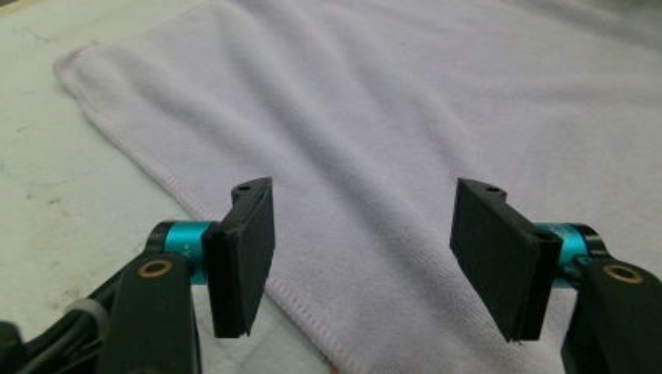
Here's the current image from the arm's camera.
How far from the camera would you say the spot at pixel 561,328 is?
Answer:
Approximately 114mm
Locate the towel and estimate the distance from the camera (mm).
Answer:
391,133, 185mm
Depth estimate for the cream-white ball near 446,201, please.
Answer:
Not found
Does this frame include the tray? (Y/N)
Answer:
N
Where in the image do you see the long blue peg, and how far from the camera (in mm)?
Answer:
Long blue peg not found
